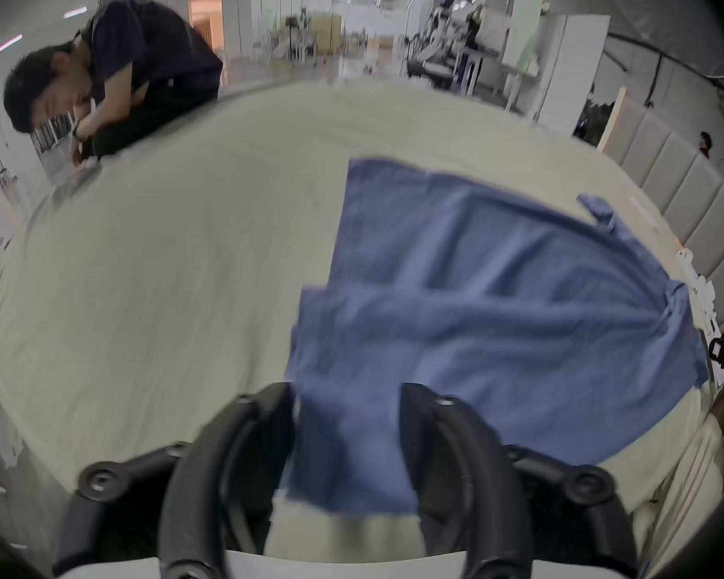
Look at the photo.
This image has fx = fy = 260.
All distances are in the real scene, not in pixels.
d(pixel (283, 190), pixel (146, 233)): 16.7 centimeters
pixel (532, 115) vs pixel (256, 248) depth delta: 225.9 centimeters
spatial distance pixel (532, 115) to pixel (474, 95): 97.1 centimeters
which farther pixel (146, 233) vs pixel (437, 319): pixel (146, 233)
